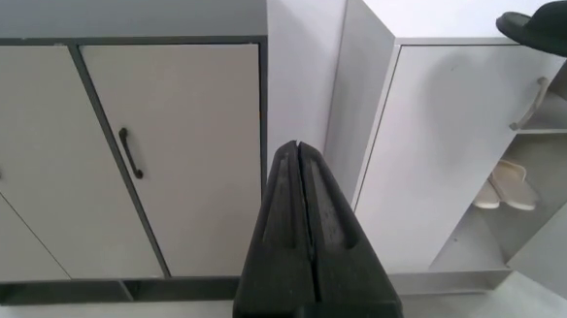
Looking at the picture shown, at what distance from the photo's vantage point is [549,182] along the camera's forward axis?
76.4 centimetres

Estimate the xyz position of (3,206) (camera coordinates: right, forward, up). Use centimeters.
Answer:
(-57.7, 61.9, -9.9)

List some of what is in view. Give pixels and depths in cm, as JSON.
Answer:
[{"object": "cabinet", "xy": [370, 113], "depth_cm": 54.4}]

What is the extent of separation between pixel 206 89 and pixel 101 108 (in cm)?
17.4

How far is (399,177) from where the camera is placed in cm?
61.8

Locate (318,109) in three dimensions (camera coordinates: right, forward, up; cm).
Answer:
(9.2, 83.3, 13.0)

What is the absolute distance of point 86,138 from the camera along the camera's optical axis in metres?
0.529

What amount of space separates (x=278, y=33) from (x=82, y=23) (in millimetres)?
382

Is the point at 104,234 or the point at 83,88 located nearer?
the point at 83,88

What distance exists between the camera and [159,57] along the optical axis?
451 mm

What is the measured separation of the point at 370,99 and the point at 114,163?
47.2cm

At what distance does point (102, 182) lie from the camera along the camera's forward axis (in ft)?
1.957

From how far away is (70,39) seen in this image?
0.430 metres

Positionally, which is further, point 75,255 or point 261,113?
point 75,255

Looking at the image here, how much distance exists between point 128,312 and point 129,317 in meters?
0.015

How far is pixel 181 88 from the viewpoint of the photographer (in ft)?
1.582

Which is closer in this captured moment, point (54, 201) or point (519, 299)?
point (54, 201)

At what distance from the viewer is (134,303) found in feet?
2.965
